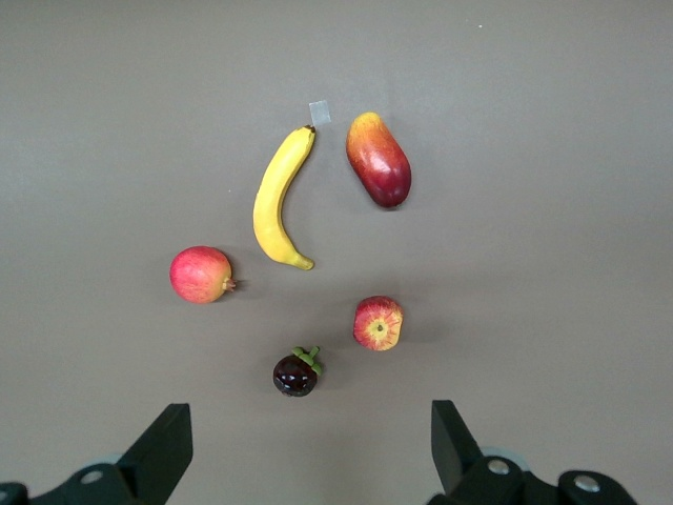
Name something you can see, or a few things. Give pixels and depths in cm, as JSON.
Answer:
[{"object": "fruits", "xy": [296, 376], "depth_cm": 55.0}]

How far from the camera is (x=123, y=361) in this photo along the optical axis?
24.39 inches

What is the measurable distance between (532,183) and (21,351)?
2.604ft

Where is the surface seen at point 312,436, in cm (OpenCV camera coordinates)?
(-4.1, 27.2, 61.8)

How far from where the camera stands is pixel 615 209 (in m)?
0.531

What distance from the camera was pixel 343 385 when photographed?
1.972ft

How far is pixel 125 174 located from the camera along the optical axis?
0.570m

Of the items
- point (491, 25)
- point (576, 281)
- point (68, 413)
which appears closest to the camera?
point (491, 25)

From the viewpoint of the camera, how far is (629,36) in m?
0.497

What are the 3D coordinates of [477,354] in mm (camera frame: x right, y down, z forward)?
(196, 138, 577)

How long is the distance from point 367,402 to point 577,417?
0.995ft

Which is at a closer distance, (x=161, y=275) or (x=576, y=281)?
(x=576, y=281)

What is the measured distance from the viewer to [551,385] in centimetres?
57.7

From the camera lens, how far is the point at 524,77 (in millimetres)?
512

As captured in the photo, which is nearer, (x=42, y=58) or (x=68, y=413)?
(x=42, y=58)

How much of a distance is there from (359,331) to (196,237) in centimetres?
26.6

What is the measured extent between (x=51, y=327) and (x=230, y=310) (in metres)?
0.286

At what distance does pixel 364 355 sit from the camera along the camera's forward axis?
0.590m
